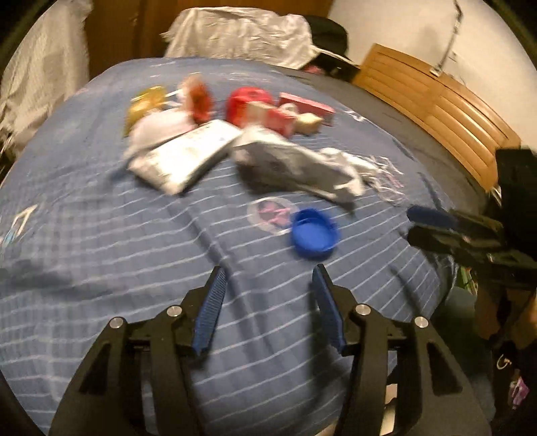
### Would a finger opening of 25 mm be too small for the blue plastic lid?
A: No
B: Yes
B

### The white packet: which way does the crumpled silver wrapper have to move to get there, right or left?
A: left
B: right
A

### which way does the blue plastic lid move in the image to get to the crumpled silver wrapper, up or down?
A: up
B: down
A

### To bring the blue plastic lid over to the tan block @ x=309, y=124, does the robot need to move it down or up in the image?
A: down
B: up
B

